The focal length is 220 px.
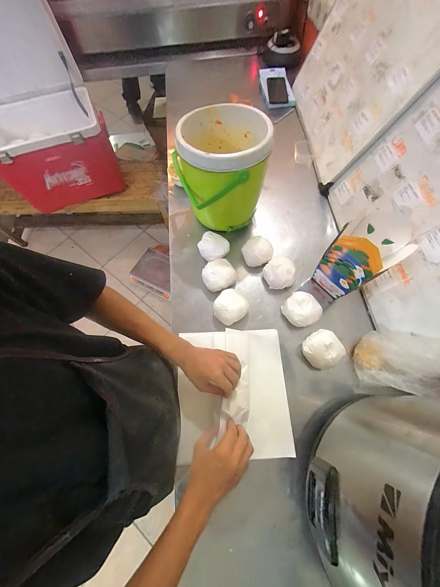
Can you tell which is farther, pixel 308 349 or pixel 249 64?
pixel 249 64

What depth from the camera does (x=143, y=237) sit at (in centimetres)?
166.1

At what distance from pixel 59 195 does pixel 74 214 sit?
454mm

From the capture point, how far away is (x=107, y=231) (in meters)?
1.62

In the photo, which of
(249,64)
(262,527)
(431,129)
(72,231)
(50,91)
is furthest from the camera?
(72,231)

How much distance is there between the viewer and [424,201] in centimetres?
48.8

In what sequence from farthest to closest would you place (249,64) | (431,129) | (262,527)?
(249,64) → (431,129) → (262,527)

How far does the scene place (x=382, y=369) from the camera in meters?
0.49

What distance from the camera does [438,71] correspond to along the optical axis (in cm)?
45.6

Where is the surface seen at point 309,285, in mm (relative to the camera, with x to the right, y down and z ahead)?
(265, -24, 658)

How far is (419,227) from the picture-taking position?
1.594ft

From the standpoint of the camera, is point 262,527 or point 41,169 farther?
point 41,169

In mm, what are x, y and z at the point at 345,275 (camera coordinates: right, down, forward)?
(282, -40, 499)

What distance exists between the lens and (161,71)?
3.626ft

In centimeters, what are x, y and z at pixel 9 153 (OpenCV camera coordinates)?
(-76.8, -50.9, 80.9)

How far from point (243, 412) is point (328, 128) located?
3.055ft

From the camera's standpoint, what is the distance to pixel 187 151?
0.46 m

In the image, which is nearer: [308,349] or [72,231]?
[308,349]

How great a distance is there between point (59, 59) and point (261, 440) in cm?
139.6

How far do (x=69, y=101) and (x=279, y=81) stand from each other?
0.88 metres

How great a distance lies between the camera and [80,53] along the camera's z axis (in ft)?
2.83

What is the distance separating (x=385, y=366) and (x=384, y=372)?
0.01 m

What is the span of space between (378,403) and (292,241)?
0.51 m
